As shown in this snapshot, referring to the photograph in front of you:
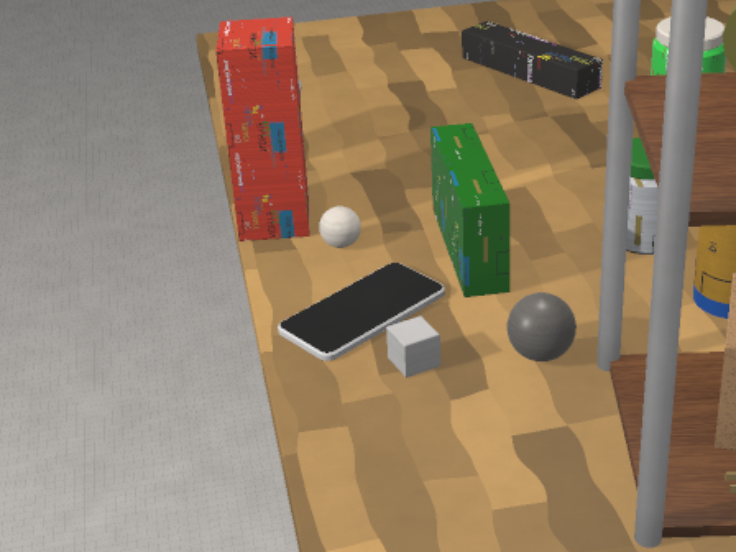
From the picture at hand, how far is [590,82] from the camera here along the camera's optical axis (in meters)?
1.492

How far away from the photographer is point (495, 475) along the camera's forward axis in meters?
0.936

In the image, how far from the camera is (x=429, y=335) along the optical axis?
1.035 metres

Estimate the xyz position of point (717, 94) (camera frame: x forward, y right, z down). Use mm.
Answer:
(873, 242, -126)

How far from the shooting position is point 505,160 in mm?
1365

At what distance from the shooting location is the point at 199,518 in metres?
2.048

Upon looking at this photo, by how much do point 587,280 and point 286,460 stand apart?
349 mm

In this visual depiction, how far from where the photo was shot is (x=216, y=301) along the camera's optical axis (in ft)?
8.492

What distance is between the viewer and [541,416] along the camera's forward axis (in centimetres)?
99.1

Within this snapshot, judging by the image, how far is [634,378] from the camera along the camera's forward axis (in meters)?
1.009

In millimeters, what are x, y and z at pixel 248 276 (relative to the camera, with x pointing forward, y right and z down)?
(1190, -111, 1)

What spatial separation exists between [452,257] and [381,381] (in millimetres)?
188

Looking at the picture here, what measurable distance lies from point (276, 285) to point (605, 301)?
32.2 centimetres

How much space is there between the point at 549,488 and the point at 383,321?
24.4cm
